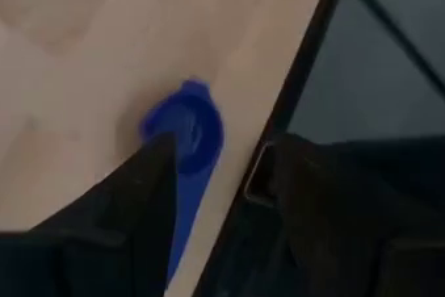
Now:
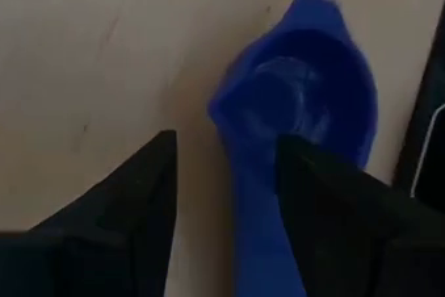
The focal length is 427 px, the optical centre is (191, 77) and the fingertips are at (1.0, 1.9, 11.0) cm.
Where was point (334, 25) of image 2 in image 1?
[204, 94]
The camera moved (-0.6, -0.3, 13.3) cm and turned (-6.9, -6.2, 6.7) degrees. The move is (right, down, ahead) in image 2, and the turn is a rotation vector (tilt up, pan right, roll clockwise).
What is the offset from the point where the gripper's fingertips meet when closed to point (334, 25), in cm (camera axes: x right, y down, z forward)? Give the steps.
Same point in image 1: (204, 94)
Lens distortion: small
Without the rotation = (204, 94) rotated by (6.9, 6.2, -6.7) degrees = (250, 38)
Disparity in x = 250 − 334 = -84 px
Pixels from centre = 250 − 191 = 59 px
Depth = (focal length × move right − pixels from centre × move ahead) / disparity = (427 × (-0.6) − 59 × 13.3) / (-84) = (-256.2 − 784.7) / (-84) = -1040.9 / (-84) = 12.4 cm
Right of the camera = (x − centre x) × depth / focal length = (334 − 191) × 12.4 / 427 = 4.2 cm
Down from the camera = (y − centre y) × depth / focal length = (25 − 77) × 12.4 / 427 = -1.5 cm
Offset = (right, down, depth) − fingertips = (4.2, -1.5, 12.4) − (1.0, 1.9, 11.0) = (3.2, -3.4, 1.4) cm
Would the fingertips close on that exact spot? no
